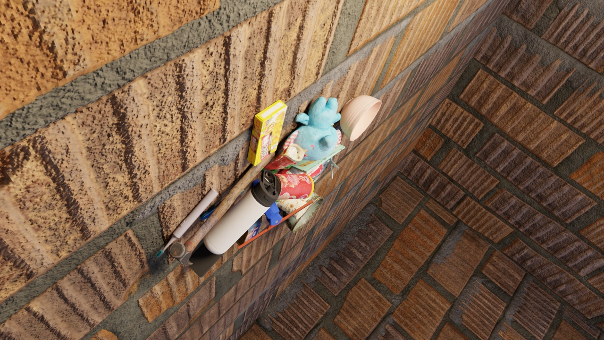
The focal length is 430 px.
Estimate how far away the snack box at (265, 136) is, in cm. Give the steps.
Endpoints: (272, 104), (257, 164)
Physical size ≈ 13.6 cm
Size in the image = √((272 - 257)² + (164 - 104)²) = 62 px
Distance = focal length · physical size / size in the image = 430 · 13.6 / 62 = 94.3 cm
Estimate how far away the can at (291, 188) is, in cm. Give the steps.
Endpoints: (274, 174), (313, 191)
Physical size ≈ 11.2 cm
Size in the image = √((313 - 274)² + (191 - 174)²) = 43 px
Distance = focal length · physical size / size in the image = 430 · 11.2 / 43 = 112.0 cm
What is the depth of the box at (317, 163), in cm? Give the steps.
Endpoints: (295, 168), (341, 132)
Physical size ≈ 16.6 cm
Size in the image = √((341 - 295)² + (168 - 132)²) = 58 px
Distance = focal length · physical size / size in the image = 430 · 16.6 / 58 = 123.1 cm
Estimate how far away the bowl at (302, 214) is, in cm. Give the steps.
Endpoints: (322, 197), (293, 232)
Physical size ≈ 15.7 cm
Size in the image = √((322 - 293)² + (232 - 197)²) = 45 px
Distance = focal length · physical size / size in the image = 430 · 15.7 / 45 = 150.0 cm
